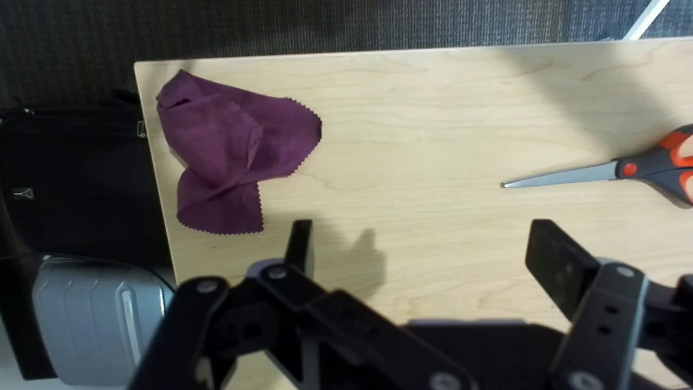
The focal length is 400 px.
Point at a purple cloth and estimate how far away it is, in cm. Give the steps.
Pixel: (217, 146)
Edge pixels: (208, 232), (245, 90)
Apparent size = √((245 - 208)² + (232 - 90)²) = 147 px
Physical size ≈ 11.0 cm
Distance from the camera = focal length × physical size / apparent size = 400 × 11.0 / 147 = 29.9 cm
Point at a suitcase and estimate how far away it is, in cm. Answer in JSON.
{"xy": [103, 319], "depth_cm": 95.3}
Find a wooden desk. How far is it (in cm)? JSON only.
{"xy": [411, 108], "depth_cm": 31.7}
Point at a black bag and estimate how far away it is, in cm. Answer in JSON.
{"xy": [80, 184], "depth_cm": 84.9}
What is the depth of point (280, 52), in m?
1.030
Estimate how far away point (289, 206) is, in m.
0.333
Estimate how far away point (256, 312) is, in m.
0.113
